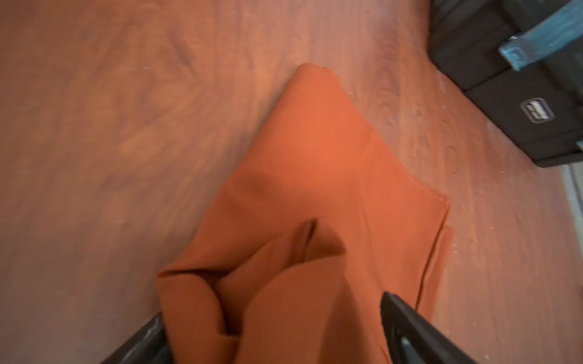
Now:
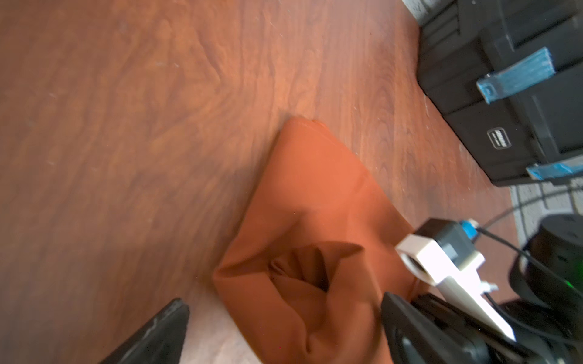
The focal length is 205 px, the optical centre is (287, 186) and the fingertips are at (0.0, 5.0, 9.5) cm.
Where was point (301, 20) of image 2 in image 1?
[284, 8]
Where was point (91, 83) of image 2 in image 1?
[61, 93]
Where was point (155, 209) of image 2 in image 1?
[125, 210]
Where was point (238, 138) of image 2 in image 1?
[214, 135]
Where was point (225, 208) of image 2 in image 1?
[200, 205]
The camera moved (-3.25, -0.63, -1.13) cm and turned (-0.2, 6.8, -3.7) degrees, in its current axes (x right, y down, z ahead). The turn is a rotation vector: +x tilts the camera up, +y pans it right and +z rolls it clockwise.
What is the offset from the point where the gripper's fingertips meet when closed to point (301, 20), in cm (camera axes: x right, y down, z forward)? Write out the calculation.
Match in image 1: (284, 8)
Lens distortion: small
With the camera's turn undone = (284, 8) rotated by (0.2, -6.8, 3.7) degrees = (271, 5)
Disparity in x = 271 − 301 = -30 px
Pixels from centre = 271 − 287 = -16 px
Depth = (focal length × move right − pixels from centre × move ahead) ÷ disparity = (205 × (-3.25) − (-16) × (-1.13)) ÷ (-30) = (-666.25 − 18.08) ÷ (-30) = -684.33 ÷ (-30) = 22.8 cm
Right of the camera ≈ 1.6 cm
Down from the camera ≈ -17.4 cm
Offset = (right, down, depth) − fingertips = (1.6, -17.4, 22.8) − (0.0, 5.0, 9.5) = (1.6, -22.4, 13.3) cm
Is that point where the fingertips would close? no
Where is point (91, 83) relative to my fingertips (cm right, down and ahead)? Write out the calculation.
Match in image 1: (61, 93)
Lens distortion: small
With the camera's turn undone = (61, 93) rotated by (0.2, -6.8, 3.7) degrees = (6, 60)
Disparity in x = 6 − 91 = -85 px
Pixels from centre = 6 − 287 = -281 px
Depth = (focal length × move right − pixels from centre × move ahead) ÷ disparity = (205 × (-3.25) − (-281) × (-1.13)) ÷ (-85) = (-666.25 − 317.53) ÷ (-85) = -983.78 ÷ (-85) = 11.6 cm
Right of the camera ≈ -11.1 cm
Down from the camera ≈ -5.5 cm
Offset = (right, down, depth) − fingertips = (-11.1, -5.5, 11.6) − (0.0, 5.0, 9.5) = (-11.1, -10.5, 2.1) cm
Is that point where the fingertips would close? no
